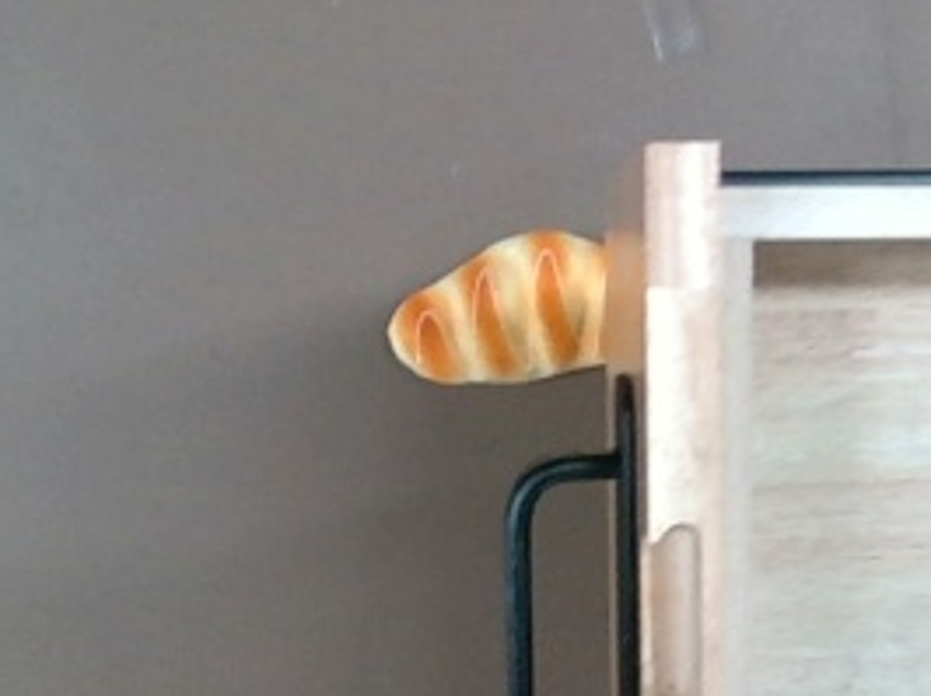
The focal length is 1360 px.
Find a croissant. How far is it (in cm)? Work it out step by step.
Location: (509, 316)
Edges: (497, 243), (497, 382)
Size in pixels = 382 - 243 = 139 px
True size ≈ 6.0 cm
Distance from the camera = focal length * true size / size in pixels = 1360 * 6.0 / 139 = 58.7 cm
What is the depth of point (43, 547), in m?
0.613
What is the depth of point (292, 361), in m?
0.613
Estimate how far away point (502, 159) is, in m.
0.610
